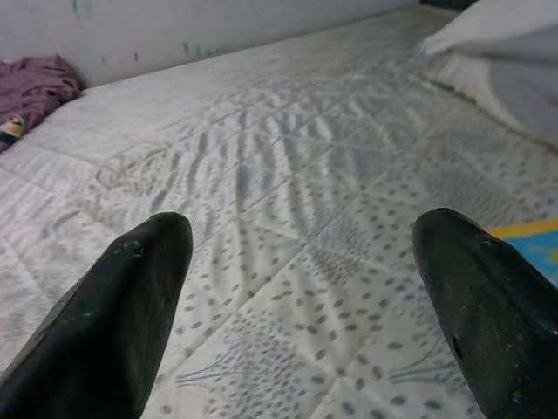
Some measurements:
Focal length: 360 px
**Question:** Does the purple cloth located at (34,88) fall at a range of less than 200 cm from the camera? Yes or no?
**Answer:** Yes.

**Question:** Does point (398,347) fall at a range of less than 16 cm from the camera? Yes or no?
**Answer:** No.

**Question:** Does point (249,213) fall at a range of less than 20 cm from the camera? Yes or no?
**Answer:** No.

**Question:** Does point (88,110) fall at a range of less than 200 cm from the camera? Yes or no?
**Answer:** Yes.

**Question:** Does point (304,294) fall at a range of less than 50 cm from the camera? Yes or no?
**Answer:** Yes.

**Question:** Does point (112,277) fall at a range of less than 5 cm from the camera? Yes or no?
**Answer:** No.

